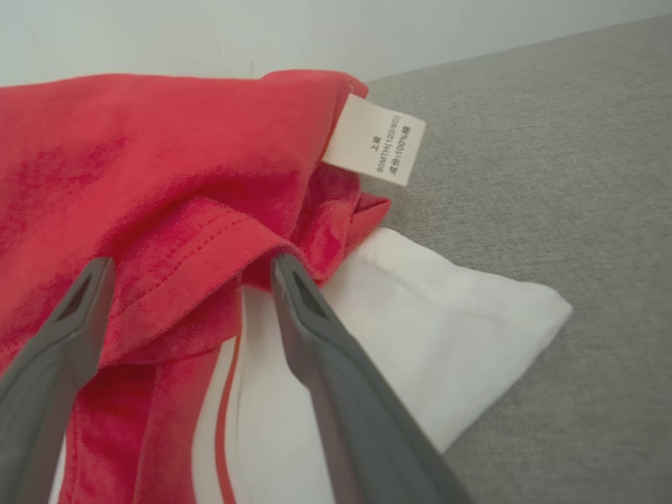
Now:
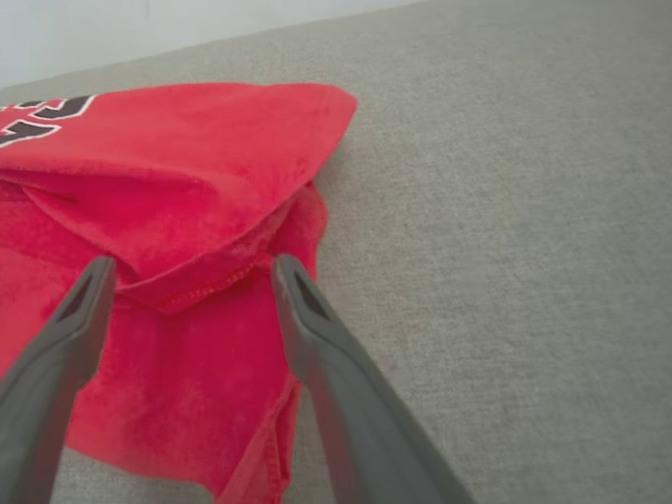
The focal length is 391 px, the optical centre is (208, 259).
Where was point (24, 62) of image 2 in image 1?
hidden
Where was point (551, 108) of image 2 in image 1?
out of view
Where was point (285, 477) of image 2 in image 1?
out of view
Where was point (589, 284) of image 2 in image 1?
out of view
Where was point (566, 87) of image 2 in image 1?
out of view
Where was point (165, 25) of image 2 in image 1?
hidden
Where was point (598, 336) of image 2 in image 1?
out of view
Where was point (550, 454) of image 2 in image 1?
out of view
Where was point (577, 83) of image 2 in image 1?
out of view
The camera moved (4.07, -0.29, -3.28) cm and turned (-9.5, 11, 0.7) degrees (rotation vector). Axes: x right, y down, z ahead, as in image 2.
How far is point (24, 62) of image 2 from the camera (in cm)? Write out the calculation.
Match in image 1: hidden, so can't triangulate
Depth: about 55.8 cm
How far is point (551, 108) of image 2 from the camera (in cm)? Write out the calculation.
Match in image 1: out of view, so can't triangulate
Depth: about 21.0 cm
